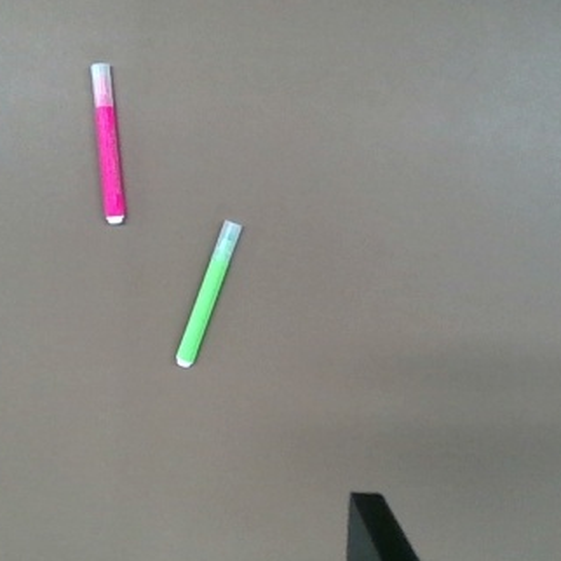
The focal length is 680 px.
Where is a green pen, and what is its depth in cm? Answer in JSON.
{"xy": [229, 234], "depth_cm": 57.6}
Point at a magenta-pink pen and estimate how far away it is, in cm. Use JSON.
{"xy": [101, 70], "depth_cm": 55.8}
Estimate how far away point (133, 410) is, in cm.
60.2
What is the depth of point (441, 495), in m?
0.61
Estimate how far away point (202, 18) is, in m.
0.56
